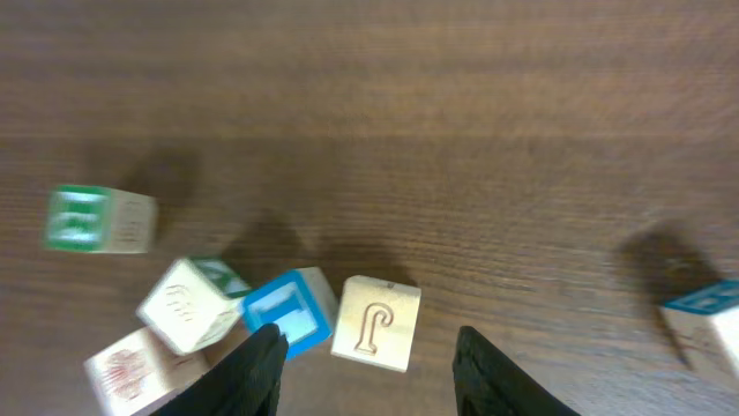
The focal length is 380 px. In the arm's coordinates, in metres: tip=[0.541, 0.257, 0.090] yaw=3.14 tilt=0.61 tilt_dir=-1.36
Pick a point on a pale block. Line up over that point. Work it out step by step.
Pale block: at (378, 311)
Where the gripper would land: (386, 317)
Error right in the picture ≈ -0.003 m
Error up in the picture ≈ 0.002 m
Picture right, in the arm's axes = (cos(yaw), sin(yaw)) = (cos(3.14), sin(3.14)) = (-1.000, 0.002)
Picture up, in the arm's axes = (-sin(yaw), cos(yaw)) = (-0.002, -1.000)
Move = error right · picture right + error up · picture up = -0.003 · (-1.000, 0.002) + 0.002 · (-0.002, -1.000) = (0.003, -0.002) m
New position = tip + move = (0.541, 0.257) + (0.003, -0.002) = (0.544, 0.255) m
Length of the move = √(0.003² + (-0.002)²) = 0.004 m
Lined up before moving (within 0.02 m)? 0.004 < 0.02, so yes
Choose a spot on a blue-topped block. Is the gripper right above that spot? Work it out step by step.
Blue-topped block: at (293, 302)
Where the gripper would land: (386, 317)
Error right in the picture ≈ -0.038 m
Error up in the picture ≈ 0.005 m
Picture right, in the arm's axes = (cos(yaw), sin(yaw)) = (cos(3.14), sin(3.14)) = (-1.000, 0.002)
Picture up, in the arm's axes = (-sin(yaw), cos(yaw)) = (-0.002, -1.000)
Move = error right · picture right + error up · picture up = -0.038 · (-1.000, 0.002) + 0.005 · (-0.002, -1.000) = (0.038, -0.005) m
New position = tip + move = (0.541, 0.257) + (0.038, -0.005) = (0.579, 0.252) m
Length of the move = √(0.038² + (-0.005)²) = 0.038 m
Lined up (within 0.02 m)? 0.038 ≥ 0.02, so no
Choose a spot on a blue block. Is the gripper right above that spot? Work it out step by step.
Blue block: at (714, 299)
Where the gripper would land: (386, 317)
Error right in the picture ≈ 0.126 m
Error up in the picture ≈ 0.007 m
Picture right, in the arm's axes = (cos(yaw), sin(yaw)) = (cos(3.14), sin(3.14)) = (-1.000, 0.002)
Picture up, in the arm's axes = (-sin(yaw), cos(yaw)) = (-0.002, -1.000)
Move = error right · picture right + error up · picture up = 0.126 · (-1.000, 0.002) + 0.007 · (-0.002, -1.000) = (-0.126, -0.007) m
New position = tip + move = (0.541, 0.257) + (-0.126, -0.007) = (0.415, 0.250) m
Length of the move = √((-0.126)² + (-0.007)²) = 0.126 m
Lined up (within 0.02 m)? 0.126 ≥ 0.02, so no
